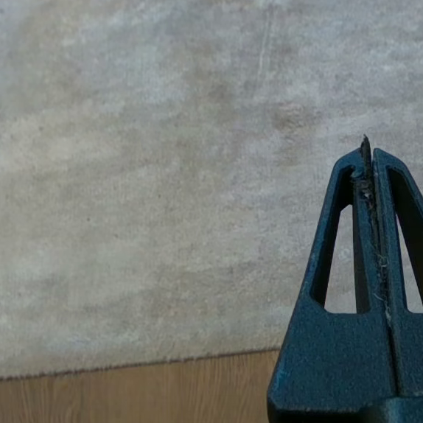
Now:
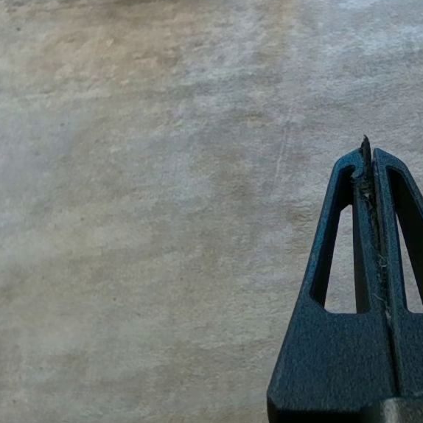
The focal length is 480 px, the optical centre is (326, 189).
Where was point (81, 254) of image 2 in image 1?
[45, 169]
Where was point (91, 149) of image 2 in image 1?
[40, 42]
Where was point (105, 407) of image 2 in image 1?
[92, 333]
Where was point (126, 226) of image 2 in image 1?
[92, 136]
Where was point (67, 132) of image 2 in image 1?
[9, 20]
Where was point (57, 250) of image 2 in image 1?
[18, 164]
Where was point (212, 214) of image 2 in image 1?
[188, 121]
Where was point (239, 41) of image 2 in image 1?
out of view
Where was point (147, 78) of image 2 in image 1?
out of view
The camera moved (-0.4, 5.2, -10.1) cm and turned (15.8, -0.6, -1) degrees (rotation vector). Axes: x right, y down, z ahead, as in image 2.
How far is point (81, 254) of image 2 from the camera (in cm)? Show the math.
Match in image 1: (45, 169)
Lens distortion: small
With the camera's turn undone = (45, 169) rotated by (-15.8, 0.6, 1) degrees = (44, 298)
Disparity in y = 298 - 254 = 44 px
Pixels from centre = 298 - 189 = 109 px
Depth = (focal length * move down - pixels from centre * move ahead) / disparity = (480 * 5.2 - 109 * (-10.1)) / 44 = (2496 - (-1100.9)) / 44 = 3596.9 / 44 = 81.7 cm
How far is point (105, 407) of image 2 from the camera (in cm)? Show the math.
Match in image 1: (92, 333)
Lens distortion: small
With the camera's turn undone = (92, 333) rotated by (-15.8, 0.6, 1) degrees = (63, 488)
Disparity in y = 488 - 407 = 81 px
Pixels from centre = 488 - 189 = 299 px
Depth = (focal length * move down - pixels from centre * move ahead) / disparity = (480 * 5.2 - 299 * (-10.1)) / 81 = (2496 - (-3019.9)) / 81 = 5515.9 / 81 = 68.1 cm
